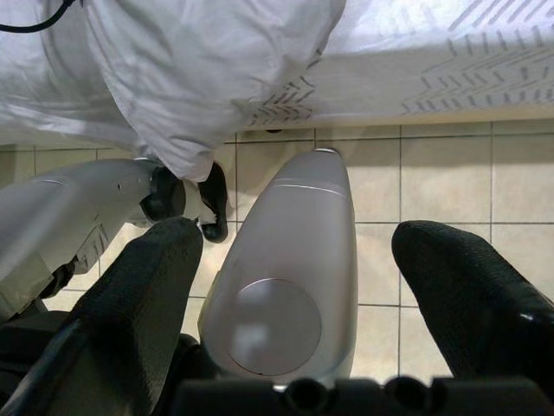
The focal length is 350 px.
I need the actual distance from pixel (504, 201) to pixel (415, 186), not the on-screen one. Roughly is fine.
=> 18 centimetres
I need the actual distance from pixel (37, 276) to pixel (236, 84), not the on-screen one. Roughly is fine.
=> 24 centimetres
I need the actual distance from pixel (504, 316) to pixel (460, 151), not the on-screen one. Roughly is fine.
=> 76 centimetres
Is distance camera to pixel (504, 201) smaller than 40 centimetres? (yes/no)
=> No
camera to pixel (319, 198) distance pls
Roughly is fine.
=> 24 centimetres
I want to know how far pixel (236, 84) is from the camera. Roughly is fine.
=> 35 centimetres
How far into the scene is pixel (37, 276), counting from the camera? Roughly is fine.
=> 27 centimetres
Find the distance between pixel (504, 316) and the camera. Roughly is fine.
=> 6 centimetres
